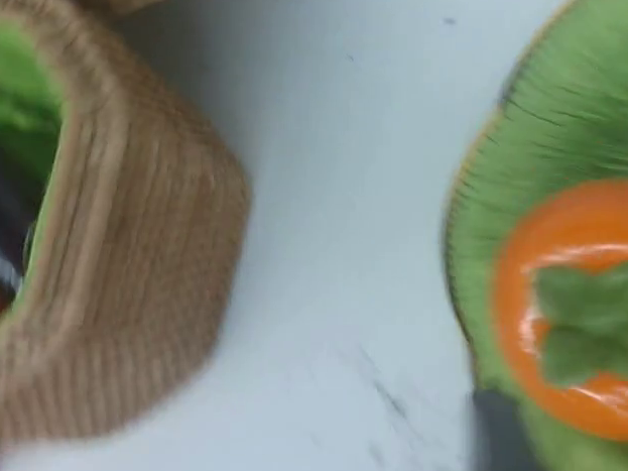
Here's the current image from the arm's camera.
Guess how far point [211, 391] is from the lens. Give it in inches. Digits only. 16.3
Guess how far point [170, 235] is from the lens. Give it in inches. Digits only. 14.1
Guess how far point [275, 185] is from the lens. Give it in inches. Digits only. 16.8
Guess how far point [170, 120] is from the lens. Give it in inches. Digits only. 14.3
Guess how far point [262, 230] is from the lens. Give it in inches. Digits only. 16.7
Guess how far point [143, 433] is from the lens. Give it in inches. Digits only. 16.4
